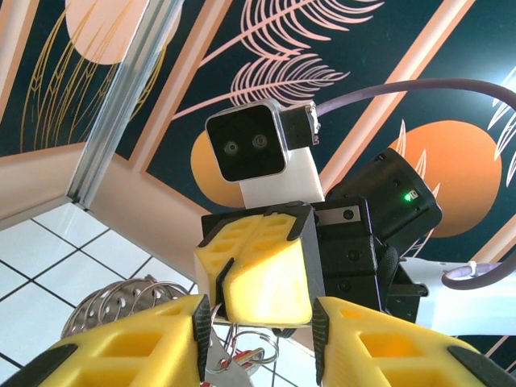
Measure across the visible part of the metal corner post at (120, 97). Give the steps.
True span ≈ 5.4 cm
Opposite edges: (108, 92), (135, 104)
Apparent span = √((135 - 108)² + (104 - 92)²) = 30 px
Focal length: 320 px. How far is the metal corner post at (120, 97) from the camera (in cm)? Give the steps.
Distance from the camera = focal length × true span / apparent span = 320 × 5.4 / 30 = 57.6 cm
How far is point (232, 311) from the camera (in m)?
0.112
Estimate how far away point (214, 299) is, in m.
0.115
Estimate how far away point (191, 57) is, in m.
0.602
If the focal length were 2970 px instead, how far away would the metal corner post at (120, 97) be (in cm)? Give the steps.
Distance from the camera = focal length × true span / apparent span = 2970 × 5.4 / 30 = 534.6 cm
